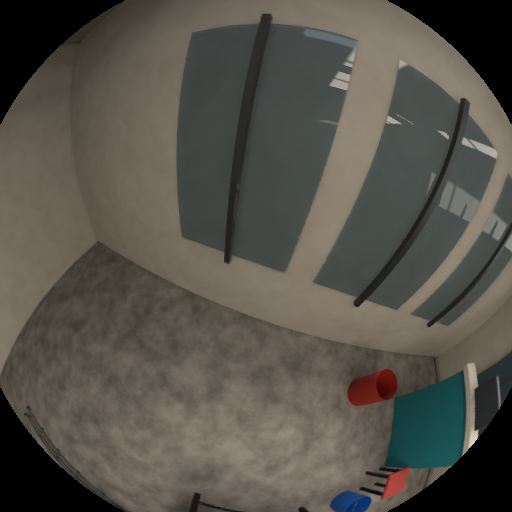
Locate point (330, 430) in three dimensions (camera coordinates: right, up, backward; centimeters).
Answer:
(96.4, -225.8, -126.6)

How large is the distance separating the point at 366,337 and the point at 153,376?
3.01 m

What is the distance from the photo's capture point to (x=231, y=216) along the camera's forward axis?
1417mm

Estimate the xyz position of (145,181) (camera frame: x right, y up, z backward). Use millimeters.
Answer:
(-1204, 812, -1501)

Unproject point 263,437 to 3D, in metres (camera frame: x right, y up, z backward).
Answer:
(0.087, -2.105, -1.214)

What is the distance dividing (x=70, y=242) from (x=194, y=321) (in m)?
3.24

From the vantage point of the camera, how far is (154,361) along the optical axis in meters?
1.67

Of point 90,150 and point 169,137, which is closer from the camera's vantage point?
point 169,137

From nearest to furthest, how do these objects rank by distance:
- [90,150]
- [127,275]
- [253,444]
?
[253,444], [90,150], [127,275]

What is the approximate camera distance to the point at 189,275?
2302 mm

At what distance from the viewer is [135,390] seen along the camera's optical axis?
130.2cm

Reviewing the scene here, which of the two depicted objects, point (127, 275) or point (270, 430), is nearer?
point (270, 430)

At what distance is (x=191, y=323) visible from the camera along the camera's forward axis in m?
2.20

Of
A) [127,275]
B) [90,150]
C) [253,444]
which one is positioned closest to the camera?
[253,444]

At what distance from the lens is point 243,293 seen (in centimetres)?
215.6

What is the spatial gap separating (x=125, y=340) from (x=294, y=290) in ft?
7.83

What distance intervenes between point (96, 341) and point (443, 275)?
14.698ft

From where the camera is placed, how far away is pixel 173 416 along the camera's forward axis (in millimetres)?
1222

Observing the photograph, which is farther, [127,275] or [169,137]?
[127,275]

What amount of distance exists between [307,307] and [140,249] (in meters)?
2.61

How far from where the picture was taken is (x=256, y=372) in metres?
1.86

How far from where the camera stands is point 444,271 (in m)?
1.03

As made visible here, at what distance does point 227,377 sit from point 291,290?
1347 millimetres
